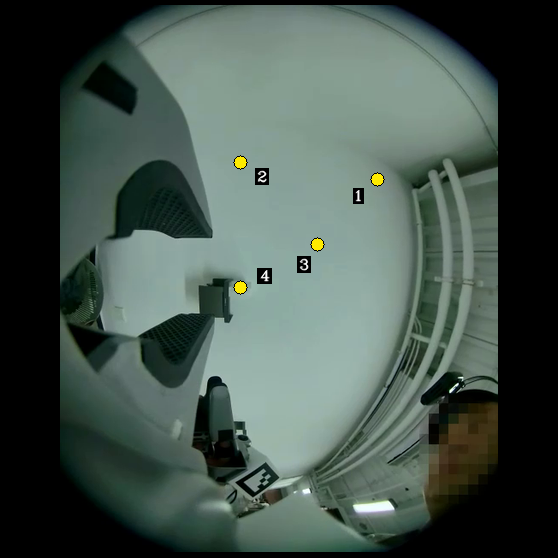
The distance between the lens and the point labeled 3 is 66.2 centimetres.
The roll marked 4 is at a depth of 53.1 centimetres.
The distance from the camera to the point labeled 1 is 71.5 centimetres.
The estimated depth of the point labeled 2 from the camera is 53.1 centimetres.
